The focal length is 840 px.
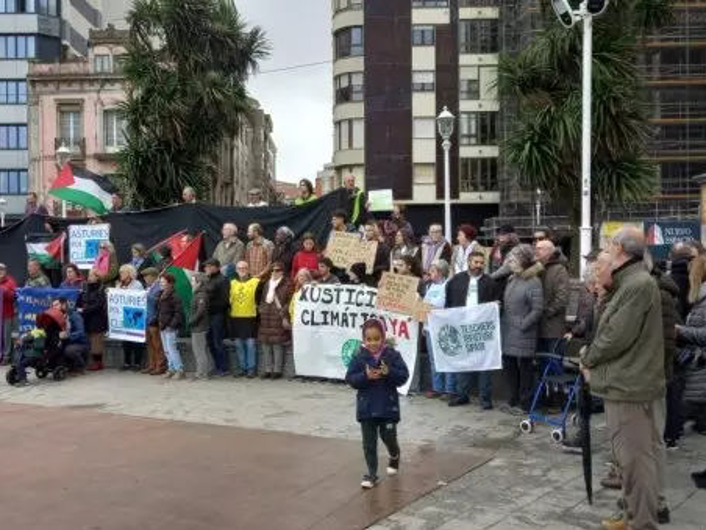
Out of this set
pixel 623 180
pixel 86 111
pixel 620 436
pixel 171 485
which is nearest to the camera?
pixel 620 436

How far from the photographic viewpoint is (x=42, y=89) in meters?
52.3

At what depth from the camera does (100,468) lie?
7.63 metres

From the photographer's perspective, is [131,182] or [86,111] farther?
[86,111]

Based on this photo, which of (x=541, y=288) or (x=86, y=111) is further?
(x=86, y=111)

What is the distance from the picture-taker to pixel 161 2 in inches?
819

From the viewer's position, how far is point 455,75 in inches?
2021

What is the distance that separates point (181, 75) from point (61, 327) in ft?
32.7

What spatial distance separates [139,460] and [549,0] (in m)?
14.3

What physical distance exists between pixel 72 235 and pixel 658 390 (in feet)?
41.4

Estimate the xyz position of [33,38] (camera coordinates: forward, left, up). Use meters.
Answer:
(59.29, 22.89, 16.24)

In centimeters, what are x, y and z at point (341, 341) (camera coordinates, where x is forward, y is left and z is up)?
(1200, 17, -109)

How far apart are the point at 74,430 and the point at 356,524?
14.5 ft

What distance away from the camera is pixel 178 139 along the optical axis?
20.9 m

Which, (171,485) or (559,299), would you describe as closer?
(171,485)

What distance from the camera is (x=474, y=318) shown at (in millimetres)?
10439

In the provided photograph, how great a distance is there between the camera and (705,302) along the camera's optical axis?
278 inches

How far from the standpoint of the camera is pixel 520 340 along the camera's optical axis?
9.90 meters

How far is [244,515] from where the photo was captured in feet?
20.7

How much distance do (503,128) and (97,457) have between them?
42840mm

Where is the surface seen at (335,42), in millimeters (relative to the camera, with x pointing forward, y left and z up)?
(52924, 1141, 13955)

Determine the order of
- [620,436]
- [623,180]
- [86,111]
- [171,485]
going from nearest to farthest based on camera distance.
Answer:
[620,436] → [171,485] → [623,180] → [86,111]

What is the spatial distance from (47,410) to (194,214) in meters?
5.35
